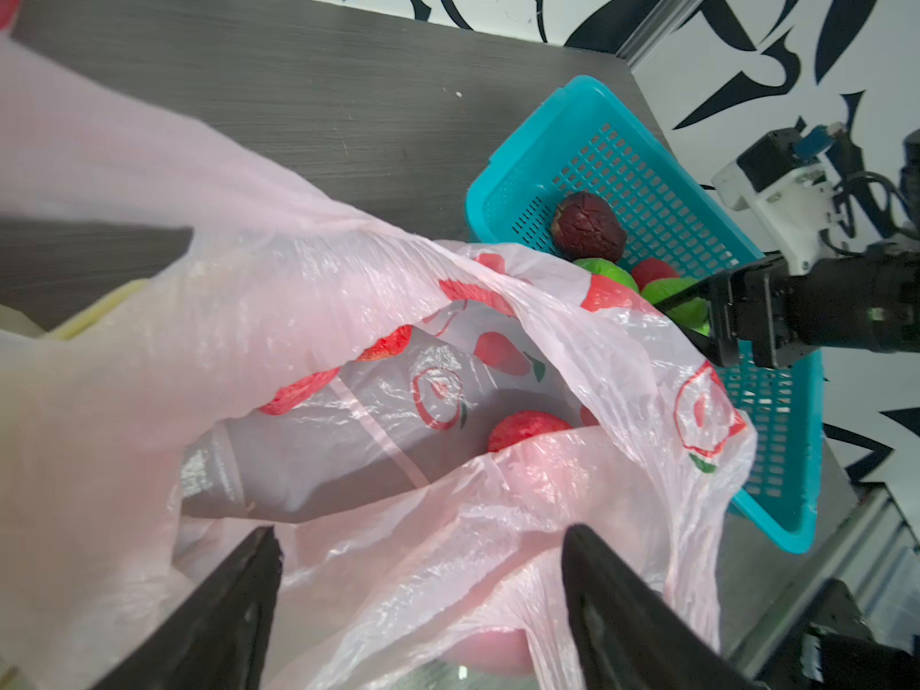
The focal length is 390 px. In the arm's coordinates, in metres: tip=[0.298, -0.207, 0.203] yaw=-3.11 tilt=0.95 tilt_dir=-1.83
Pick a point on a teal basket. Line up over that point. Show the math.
Teal basket: pixel (582, 145)
Where the gripper would land: (307, 535)
Error right in the picture ≈ 0.237 m
Error up in the picture ≈ 0.345 m
Picture right, in the arm's axes = (cos(yaw), sin(yaw)) = (cos(-3.11), sin(-3.11)) = (-1.000, -0.032)
Picture up, in the arm's axes = (-sin(yaw), cos(yaw)) = (0.032, -1.000)
Move = error right × picture right + error up × picture up = 0.237 × (-1.000, -0.032) + 0.345 × (0.032, -1.000) = (-0.226, -0.353) m
Goal = tip + move = (0.298, -0.207) + (-0.226, -0.353) = (0.072, -0.560) m
Distance to move = √((-0.226)² + (-0.353)²) = 0.419 m
Lined up to begin with (within 0.02 m)? 0.419 ≥ 0.02, so no
